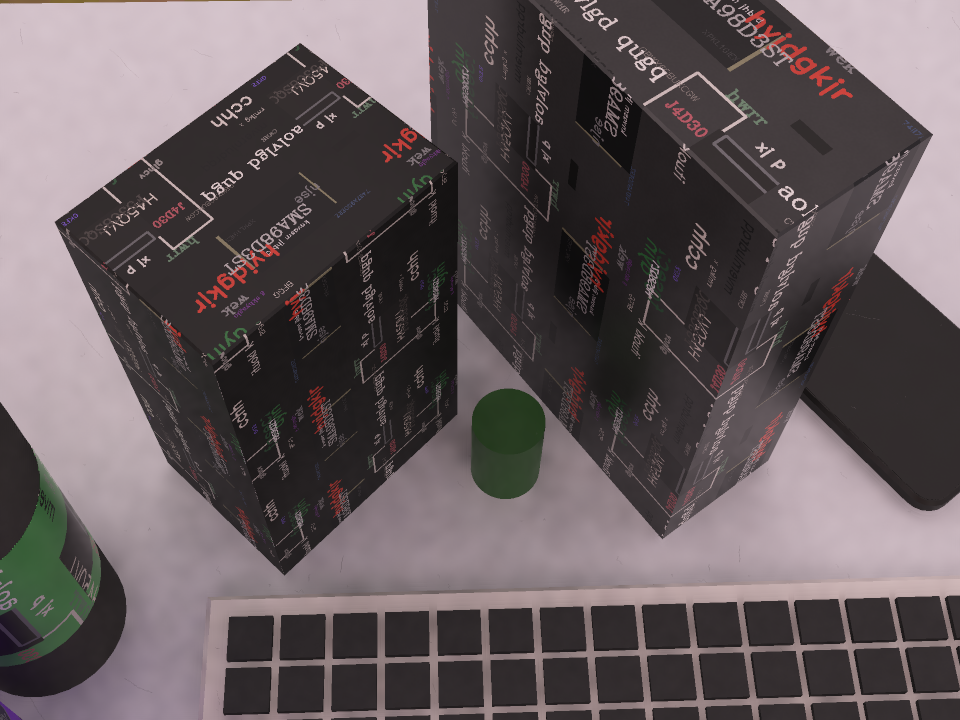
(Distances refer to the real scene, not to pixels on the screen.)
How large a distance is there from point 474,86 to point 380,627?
7.77 inches

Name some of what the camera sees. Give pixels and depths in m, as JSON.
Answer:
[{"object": "box", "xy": [662, 218], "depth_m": 0.361}]

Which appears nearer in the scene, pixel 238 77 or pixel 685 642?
pixel 685 642

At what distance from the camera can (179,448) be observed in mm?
468

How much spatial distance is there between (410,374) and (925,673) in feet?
0.705

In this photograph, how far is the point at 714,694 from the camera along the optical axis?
0.451m

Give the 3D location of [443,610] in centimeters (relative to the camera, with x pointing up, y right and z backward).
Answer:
(-9.3, -1.4, -46.8)

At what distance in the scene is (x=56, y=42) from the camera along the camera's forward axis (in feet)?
2.038

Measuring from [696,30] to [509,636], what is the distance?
0.742 ft

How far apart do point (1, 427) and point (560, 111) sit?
18.6 centimetres

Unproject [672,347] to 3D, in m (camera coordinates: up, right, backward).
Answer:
(0.004, 0.061, -0.400)

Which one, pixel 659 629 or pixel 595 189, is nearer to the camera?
pixel 595 189

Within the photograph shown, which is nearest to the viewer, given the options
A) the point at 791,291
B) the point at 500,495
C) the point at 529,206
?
the point at 791,291

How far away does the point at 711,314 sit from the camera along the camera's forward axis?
36.8cm

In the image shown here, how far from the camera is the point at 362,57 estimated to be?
24.40 inches

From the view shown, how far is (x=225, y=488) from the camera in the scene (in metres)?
0.454

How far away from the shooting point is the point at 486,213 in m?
0.468

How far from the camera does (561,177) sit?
40.1 cm
